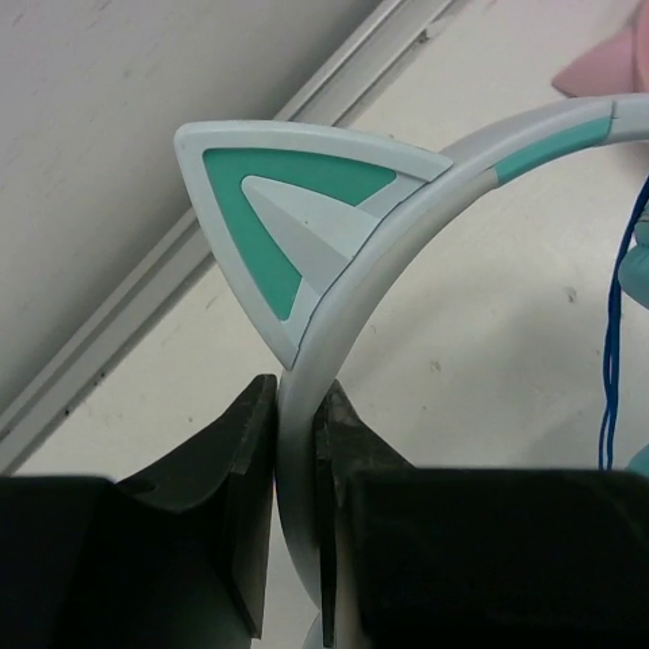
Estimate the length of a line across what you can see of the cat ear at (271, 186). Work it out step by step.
Physical size ≈ 4.1 cm
Opposite edges: (193, 124), (356, 254)
Size in pixels = sqrt((356 - 193)^2 + (254 - 124)^2) = 208 px
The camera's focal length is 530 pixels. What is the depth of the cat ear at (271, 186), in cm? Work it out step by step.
Depth = focal length * physical size / size in pixels = 530 * 4.1 / 208 = 10.4 cm
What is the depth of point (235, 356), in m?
0.377
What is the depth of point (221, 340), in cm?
38.3
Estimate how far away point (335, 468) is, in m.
0.084
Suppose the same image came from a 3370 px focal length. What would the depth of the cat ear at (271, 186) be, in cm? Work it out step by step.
Depth = focal length * physical size / size in pixels = 3370 * 4.1 / 208 = 66.4 cm
